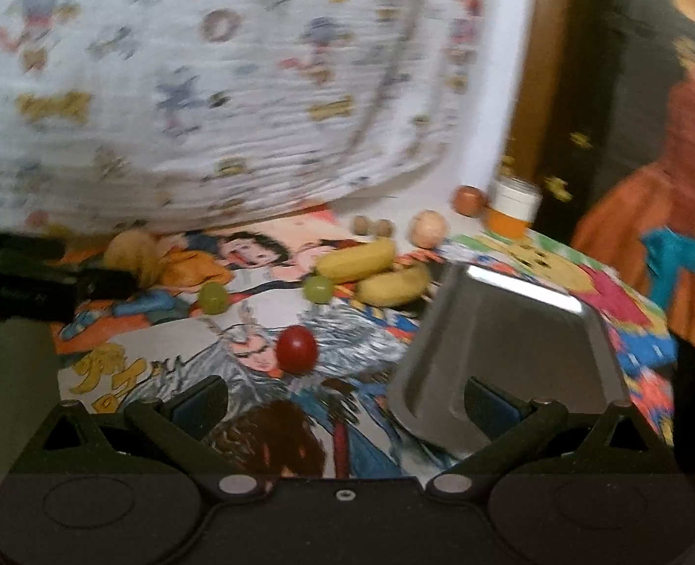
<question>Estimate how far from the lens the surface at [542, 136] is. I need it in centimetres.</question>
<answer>60.6 cm</answer>
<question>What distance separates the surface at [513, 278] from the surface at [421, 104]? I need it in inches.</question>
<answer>11.5 in</answer>
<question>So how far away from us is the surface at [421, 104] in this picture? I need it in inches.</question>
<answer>19.8 in</answer>
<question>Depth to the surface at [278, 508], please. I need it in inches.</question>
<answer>1.9 in</answer>
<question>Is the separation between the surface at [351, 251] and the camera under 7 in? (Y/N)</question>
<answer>N</answer>
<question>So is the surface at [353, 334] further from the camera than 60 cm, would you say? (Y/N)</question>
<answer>N</answer>
